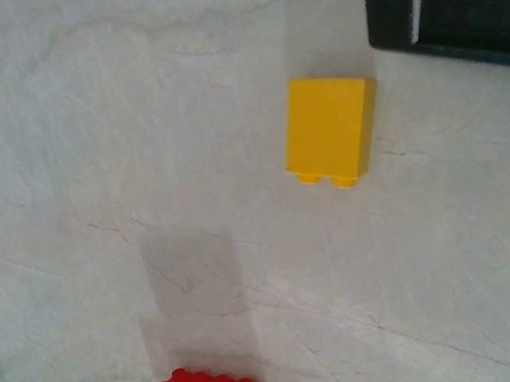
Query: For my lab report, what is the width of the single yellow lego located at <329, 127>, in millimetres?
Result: Around 34 mm.
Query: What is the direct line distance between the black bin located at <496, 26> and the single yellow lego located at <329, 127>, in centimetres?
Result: Around 6.7 cm.
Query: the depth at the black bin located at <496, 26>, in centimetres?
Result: Around 12.3 cm.
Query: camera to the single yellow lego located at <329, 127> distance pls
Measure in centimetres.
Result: Around 17.8 cm.
